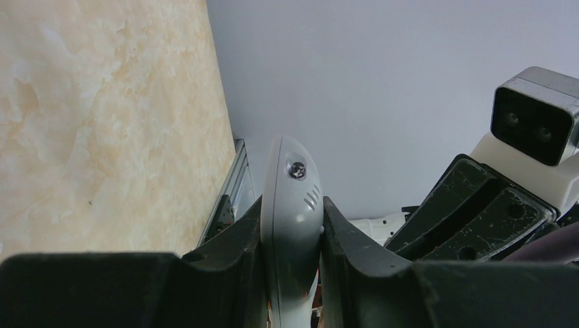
Seen from the camera, the white remote control at (x=292, y=206) lies at a depth of 9.4 cm.
Comparing pixel (x=358, y=212) and pixel (x=464, y=210), the more distant object is pixel (x=358, y=212).
The camera sees pixel (x=493, y=218) at a depth of 15.7 cm.
